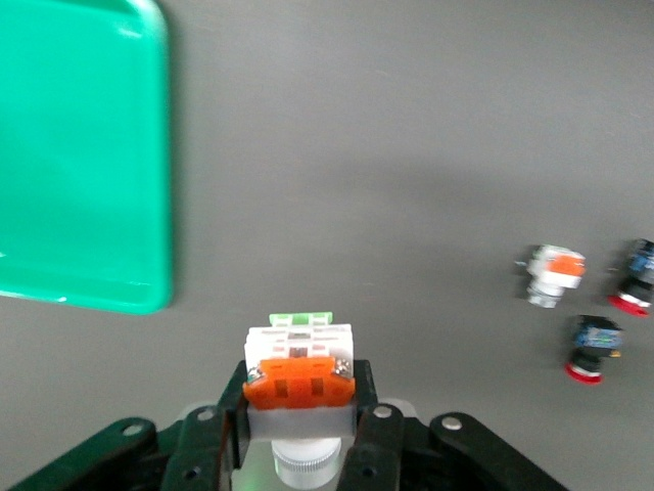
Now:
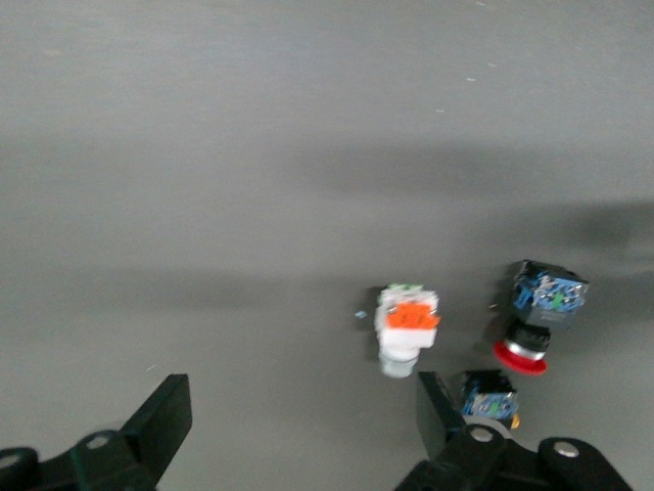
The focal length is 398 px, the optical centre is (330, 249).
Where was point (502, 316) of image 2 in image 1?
[616, 277]
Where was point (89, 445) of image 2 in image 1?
on the gripper
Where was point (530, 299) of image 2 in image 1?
[645, 264]
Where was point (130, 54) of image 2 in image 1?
[423, 78]
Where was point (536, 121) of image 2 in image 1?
out of view
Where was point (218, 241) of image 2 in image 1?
[440, 202]
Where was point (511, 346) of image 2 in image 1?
[624, 296]
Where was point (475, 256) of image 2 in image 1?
[607, 232]
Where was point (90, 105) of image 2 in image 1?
[388, 106]
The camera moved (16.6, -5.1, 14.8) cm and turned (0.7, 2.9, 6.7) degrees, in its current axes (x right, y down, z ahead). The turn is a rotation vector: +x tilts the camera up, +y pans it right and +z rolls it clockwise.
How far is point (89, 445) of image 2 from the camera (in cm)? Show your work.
Same point in image 1: it moves with the camera, so can't triangulate
Estimated depth ≈ 10.4 cm
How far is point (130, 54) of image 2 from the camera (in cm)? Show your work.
Same point in image 1: (423, 78)
Lens distortion: small
Corrected for the turn = (423, 78) rotated by (-0.7, -2.9, -6.7) degrees = (382, 77)
Shift in x = 382 − 130 = 252 px
Pixels from centre = 382 − 330 = 52 px
Depth = (focal length × move right − pixels from centre × move ahead) / shift = (398 × 16.6 − 52 × 14.8) / 252 = (6606.8 − 769.6) / 252 = 5837.2 / 252 = 23.2 cm
